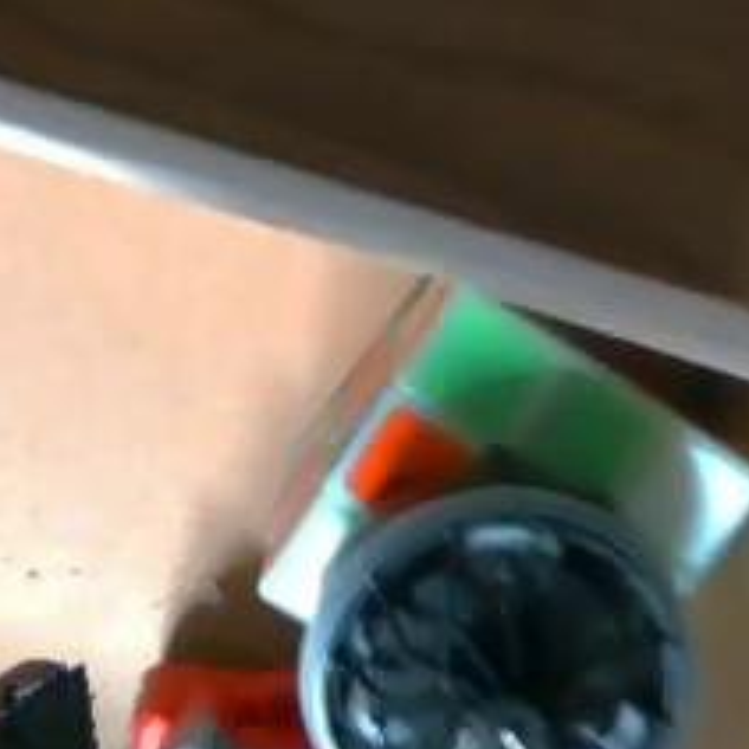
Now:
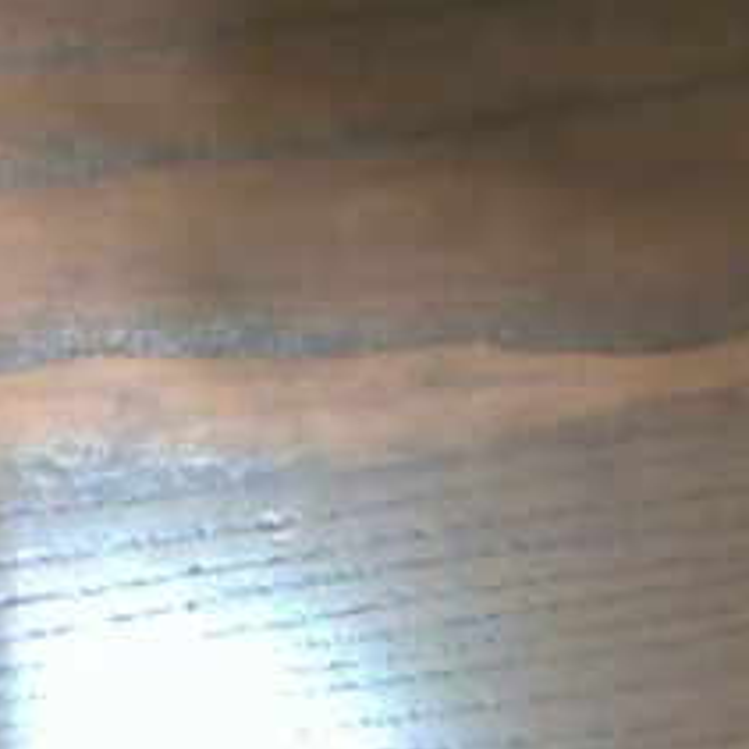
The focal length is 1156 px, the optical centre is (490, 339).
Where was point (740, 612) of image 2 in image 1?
out of view
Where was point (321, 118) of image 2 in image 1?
out of view
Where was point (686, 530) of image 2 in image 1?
out of view
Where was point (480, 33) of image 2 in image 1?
out of view
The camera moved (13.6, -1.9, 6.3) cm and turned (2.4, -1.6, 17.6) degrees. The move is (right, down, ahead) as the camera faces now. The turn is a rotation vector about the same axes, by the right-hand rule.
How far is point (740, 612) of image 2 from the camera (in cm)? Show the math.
In image 1: out of view, so can't triangulate
Depth ~ 18.2 cm
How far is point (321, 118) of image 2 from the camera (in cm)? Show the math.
In image 1: out of view, so can't triangulate
Depth ~ 16.9 cm
